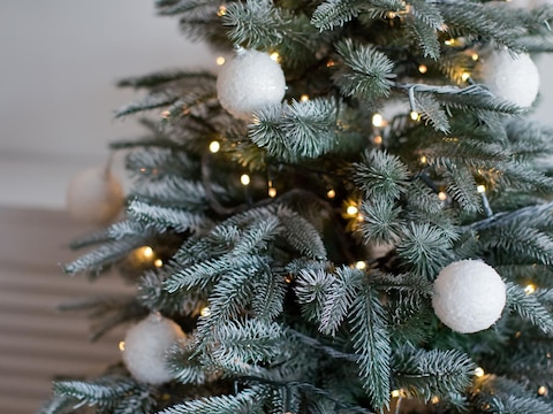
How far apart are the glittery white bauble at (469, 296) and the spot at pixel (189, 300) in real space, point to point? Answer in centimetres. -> 37 cm
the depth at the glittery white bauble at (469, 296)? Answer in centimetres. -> 110 cm
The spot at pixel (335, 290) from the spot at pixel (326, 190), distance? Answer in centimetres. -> 25 cm
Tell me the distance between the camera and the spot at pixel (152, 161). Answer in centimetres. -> 142 cm
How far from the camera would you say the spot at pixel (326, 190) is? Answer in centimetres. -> 136 cm
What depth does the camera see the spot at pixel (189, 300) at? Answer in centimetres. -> 128 cm
